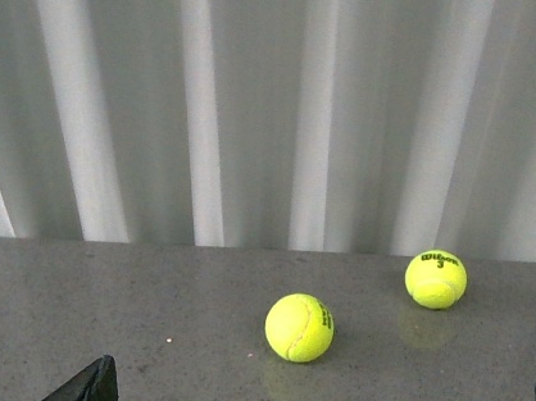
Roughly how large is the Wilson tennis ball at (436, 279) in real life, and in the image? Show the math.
Actual size ≈ 6.8 cm
Endpoints: (405, 279), (467, 279)
Size in pixels = 467 - 405 = 62 px
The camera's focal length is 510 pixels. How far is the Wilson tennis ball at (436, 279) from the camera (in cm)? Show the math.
Depth = focal length · actual size / size in pixels = 510 · 6.8 / 62 = 55.9 cm
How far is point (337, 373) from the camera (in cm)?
50.0
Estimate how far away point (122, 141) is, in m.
0.643
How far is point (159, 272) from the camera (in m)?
0.646
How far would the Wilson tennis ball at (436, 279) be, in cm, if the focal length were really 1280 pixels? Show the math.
Depth = focal length · actual size / size in pixels = 1280 · 6.8 / 62 = 140.4 cm
